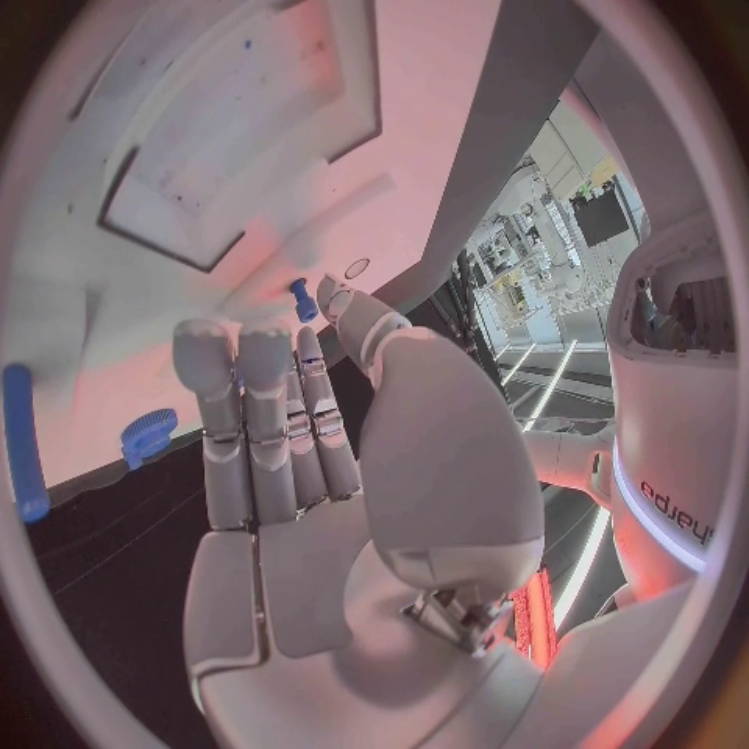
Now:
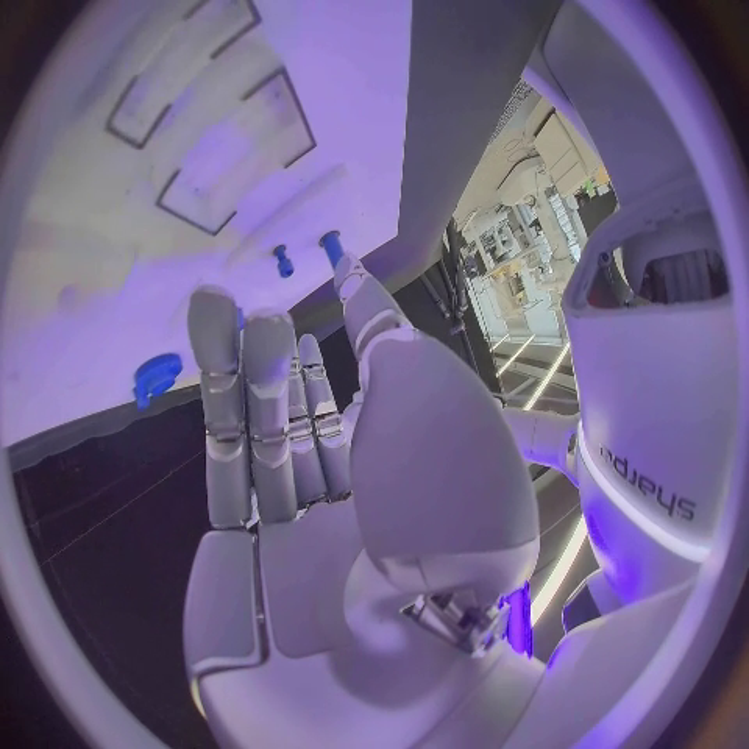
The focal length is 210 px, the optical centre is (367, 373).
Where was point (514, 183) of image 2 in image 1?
[510, 193]
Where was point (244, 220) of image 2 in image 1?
[252, 248]
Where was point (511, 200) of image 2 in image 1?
[507, 210]
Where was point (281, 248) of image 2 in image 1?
[300, 283]
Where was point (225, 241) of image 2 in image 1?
[224, 278]
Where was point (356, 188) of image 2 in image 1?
[396, 206]
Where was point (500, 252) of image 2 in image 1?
[498, 262]
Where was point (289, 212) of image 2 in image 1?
[314, 237]
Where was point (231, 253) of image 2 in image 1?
[234, 293]
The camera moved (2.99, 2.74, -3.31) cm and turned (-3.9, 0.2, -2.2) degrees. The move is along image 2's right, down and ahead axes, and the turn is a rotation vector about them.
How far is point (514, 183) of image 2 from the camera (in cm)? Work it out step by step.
Same point in image 1: (510, 193)
Lens distortion: too large to triangulate
Depth ≈ 172.0 cm
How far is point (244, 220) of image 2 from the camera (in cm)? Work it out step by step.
Same point in image 1: (252, 248)
Lens distortion: too large to triangulate
Depth ≈ 10.6 cm
